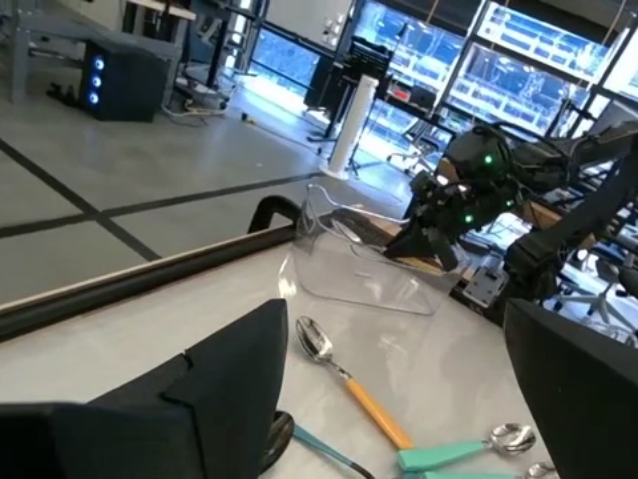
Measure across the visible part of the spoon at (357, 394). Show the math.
Physical size ≈ 18.3 cm
Endpoints: (296, 319), (401, 449)
Size in pixels = sqrt((401 - 296)^2 + (449 - 319)^2) = 167 px
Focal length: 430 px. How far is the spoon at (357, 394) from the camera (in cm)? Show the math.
Depth = focal length * physical size / size in pixels = 430 * 18.3 / 167 = 47.1 cm
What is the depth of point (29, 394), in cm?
32.5
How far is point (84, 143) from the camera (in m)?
2.569
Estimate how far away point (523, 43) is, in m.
4.146
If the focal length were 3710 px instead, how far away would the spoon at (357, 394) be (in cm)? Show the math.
Depth = focal length * physical size / size in pixels = 3710 * 18.3 / 167 = 406.5 cm
